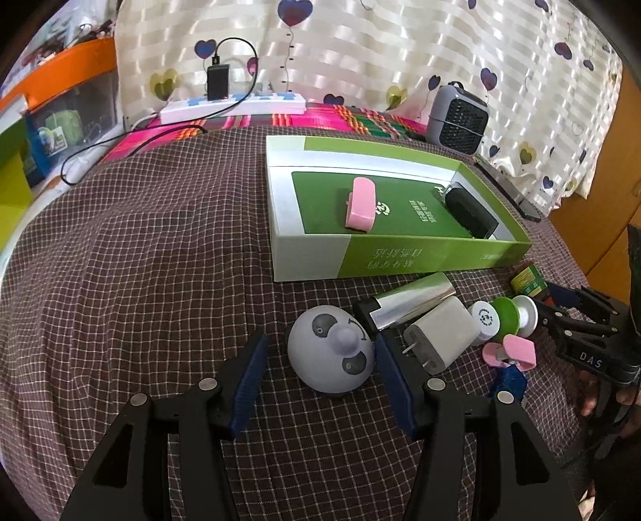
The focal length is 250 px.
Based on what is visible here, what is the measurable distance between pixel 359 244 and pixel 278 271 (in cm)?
4.6

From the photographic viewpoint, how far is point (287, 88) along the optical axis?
0.397 meters

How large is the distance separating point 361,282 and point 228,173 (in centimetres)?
15.8

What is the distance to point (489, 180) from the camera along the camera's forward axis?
34.8cm

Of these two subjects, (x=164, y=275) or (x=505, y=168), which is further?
(x=505, y=168)

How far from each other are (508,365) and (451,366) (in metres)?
0.047

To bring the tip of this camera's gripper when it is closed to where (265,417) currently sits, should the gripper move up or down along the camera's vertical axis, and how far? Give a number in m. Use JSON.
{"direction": "down", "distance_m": 0.032}

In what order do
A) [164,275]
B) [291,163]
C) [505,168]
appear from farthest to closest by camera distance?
1. [505,168]
2. [291,163]
3. [164,275]

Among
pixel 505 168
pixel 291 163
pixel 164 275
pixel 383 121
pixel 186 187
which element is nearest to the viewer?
pixel 164 275

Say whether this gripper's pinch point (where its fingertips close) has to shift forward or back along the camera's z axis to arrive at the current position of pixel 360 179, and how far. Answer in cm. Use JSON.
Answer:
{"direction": "forward", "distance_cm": 5.4}

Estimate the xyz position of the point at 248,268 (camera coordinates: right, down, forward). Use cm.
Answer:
(-4.3, -0.2, 14.6)

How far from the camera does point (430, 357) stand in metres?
0.119

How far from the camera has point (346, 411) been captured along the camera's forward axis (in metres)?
0.105

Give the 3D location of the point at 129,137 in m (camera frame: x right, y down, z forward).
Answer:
(-0.316, -0.224, 0.272)

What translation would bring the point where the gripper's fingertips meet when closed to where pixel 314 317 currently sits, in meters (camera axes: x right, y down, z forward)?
(-0.002, -0.014, -0.018)

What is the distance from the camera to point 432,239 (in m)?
0.136

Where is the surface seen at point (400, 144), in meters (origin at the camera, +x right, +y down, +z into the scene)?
(0.127, -0.201, 0.336)

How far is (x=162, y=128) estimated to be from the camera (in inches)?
11.48

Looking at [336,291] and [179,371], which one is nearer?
[179,371]

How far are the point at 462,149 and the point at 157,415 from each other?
50.7 centimetres

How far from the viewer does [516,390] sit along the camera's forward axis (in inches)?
4.25

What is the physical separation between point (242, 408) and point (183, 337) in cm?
6.4

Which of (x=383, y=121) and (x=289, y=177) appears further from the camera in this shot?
(x=383, y=121)

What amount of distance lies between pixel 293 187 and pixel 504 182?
405 millimetres

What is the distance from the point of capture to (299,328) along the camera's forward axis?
11.1cm

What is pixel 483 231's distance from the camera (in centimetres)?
19.8

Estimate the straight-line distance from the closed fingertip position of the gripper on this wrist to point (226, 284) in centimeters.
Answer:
6.2
